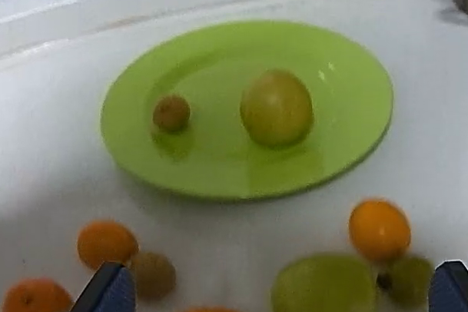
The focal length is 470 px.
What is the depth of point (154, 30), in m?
0.489
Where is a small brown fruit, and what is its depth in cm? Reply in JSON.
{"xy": [170, 113], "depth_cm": 33.1}
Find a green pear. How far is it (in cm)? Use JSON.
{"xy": [323, 303], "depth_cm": 19.3}
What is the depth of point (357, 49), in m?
0.394
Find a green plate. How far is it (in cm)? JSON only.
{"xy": [353, 84], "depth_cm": 36.7}
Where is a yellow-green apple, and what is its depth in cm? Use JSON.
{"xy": [276, 107], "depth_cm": 30.5}
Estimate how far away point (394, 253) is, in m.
0.242
